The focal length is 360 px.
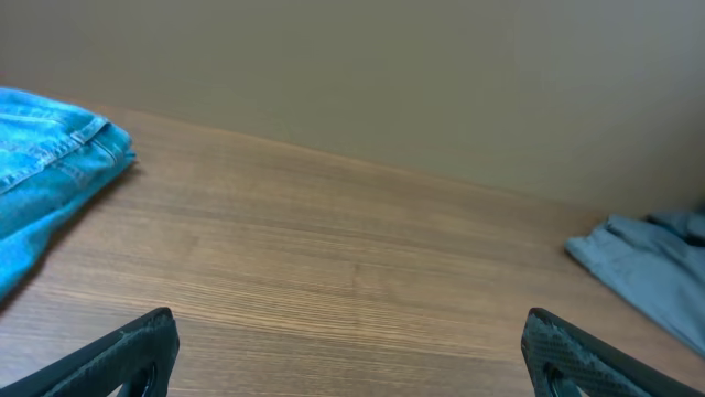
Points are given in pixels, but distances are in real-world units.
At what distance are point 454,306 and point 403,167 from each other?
32.2 cm

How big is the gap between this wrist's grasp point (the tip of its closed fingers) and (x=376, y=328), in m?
0.24

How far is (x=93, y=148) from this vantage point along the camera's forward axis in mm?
366

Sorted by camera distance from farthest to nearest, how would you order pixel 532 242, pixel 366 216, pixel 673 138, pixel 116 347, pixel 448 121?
pixel 673 138
pixel 448 121
pixel 532 242
pixel 366 216
pixel 116 347

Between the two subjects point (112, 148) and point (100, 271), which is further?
point (112, 148)

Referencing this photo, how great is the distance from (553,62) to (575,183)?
10.09 inches

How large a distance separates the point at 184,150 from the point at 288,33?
0.732ft

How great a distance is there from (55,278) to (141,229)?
0.08 meters

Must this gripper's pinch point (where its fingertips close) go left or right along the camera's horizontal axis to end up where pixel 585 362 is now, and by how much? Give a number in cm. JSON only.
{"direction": "right", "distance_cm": 4.7}

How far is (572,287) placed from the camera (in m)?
0.46

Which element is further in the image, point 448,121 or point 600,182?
point 600,182

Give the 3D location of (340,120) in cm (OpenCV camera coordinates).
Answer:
(-2.1, -13.0, 59.3)

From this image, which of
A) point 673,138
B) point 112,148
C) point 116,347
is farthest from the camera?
point 673,138

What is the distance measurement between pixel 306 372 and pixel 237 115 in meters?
0.43

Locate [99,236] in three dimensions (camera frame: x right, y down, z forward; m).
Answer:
(-0.235, 0.034, 0.327)

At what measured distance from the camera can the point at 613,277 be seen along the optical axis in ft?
1.61

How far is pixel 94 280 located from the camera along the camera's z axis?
11.27 inches

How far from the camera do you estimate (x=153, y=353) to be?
0.08m

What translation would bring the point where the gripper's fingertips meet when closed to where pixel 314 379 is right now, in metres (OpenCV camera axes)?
(-0.028, 0.100, 0.169)

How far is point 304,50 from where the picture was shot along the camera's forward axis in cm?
53.0

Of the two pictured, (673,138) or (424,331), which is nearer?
(424,331)

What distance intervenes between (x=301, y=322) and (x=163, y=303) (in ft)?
0.37

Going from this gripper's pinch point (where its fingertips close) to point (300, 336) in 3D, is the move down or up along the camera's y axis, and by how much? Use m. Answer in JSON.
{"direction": "down", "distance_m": 0.079}

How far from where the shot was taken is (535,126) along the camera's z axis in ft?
2.04

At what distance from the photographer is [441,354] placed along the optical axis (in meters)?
0.32

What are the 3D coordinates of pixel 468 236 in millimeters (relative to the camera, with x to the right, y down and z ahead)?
(162, 53, 504)

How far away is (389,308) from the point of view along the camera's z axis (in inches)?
13.64
